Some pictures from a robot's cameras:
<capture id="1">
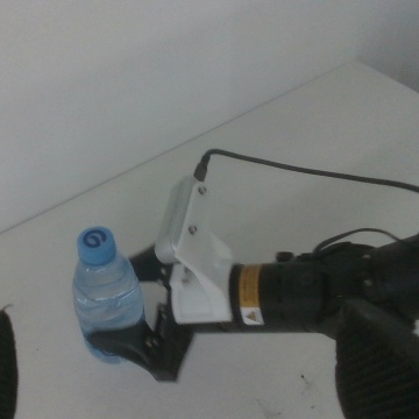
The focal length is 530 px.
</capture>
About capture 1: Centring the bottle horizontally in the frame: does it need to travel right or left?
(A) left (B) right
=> B
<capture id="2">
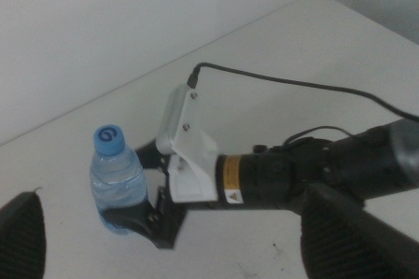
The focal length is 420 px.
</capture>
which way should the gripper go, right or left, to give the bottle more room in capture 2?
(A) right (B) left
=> A
